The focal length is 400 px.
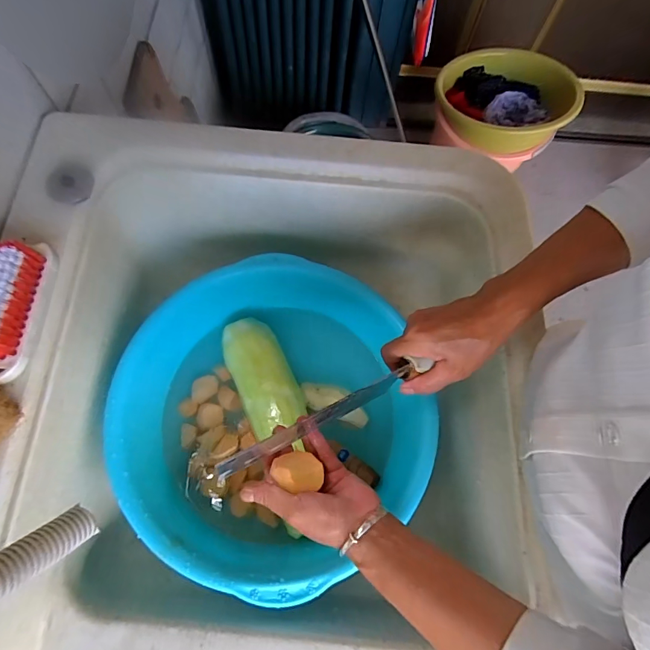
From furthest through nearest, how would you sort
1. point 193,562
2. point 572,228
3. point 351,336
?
point 351,336, point 193,562, point 572,228

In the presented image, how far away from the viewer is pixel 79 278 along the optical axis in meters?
0.43

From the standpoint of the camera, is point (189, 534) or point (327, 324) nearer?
point (189, 534)

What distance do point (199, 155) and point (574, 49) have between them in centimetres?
137.9

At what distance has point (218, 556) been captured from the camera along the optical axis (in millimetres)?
413

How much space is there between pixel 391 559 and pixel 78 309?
1.280 ft

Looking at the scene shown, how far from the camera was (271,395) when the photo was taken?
1.664 feet

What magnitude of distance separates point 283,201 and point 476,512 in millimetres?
431

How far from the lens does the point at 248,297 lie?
1.794 feet

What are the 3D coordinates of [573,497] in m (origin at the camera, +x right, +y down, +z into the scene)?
(0.163, 0.114, 0.264)

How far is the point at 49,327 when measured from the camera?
394 millimetres

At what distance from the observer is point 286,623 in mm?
392

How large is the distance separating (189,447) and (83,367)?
0.17 metres

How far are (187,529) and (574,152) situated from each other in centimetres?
173.8

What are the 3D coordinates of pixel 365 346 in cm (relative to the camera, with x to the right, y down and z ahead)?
(5.6, 3.0, 56.3)

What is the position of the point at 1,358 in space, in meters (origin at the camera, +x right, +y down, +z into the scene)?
(-0.291, 0.030, 0.361)

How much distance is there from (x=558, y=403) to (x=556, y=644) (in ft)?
0.52

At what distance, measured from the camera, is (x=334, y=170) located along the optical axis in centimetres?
48.4

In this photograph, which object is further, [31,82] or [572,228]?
[31,82]

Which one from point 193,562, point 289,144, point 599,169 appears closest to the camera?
point 193,562

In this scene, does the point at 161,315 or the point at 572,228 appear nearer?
the point at 572,228

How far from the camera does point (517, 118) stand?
1122 millimetres

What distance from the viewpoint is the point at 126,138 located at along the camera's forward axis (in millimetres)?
467
